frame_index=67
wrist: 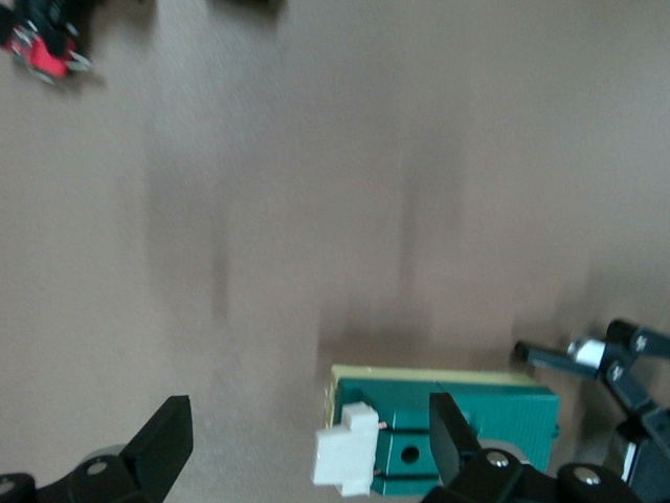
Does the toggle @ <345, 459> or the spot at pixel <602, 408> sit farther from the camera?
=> The spot at pixel <602, 408>
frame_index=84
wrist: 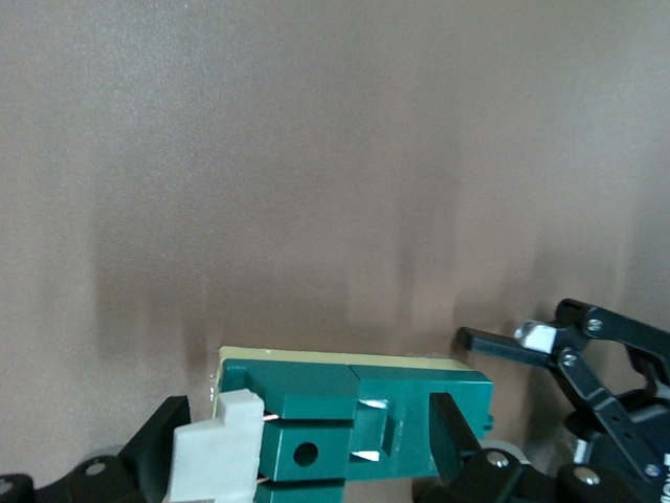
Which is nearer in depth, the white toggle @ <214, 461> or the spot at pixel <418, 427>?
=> The white toggle @ <214, 461>
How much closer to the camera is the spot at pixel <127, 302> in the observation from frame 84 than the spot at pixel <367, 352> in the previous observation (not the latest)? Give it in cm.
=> 6.4 cm
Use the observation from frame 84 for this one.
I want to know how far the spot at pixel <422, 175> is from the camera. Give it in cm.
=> 19.6 cm
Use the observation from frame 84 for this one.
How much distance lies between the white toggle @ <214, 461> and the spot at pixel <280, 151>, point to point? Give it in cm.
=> 11.9 cm
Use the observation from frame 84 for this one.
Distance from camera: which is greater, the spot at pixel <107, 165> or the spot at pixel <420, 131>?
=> The spot at pixel <420, 131>
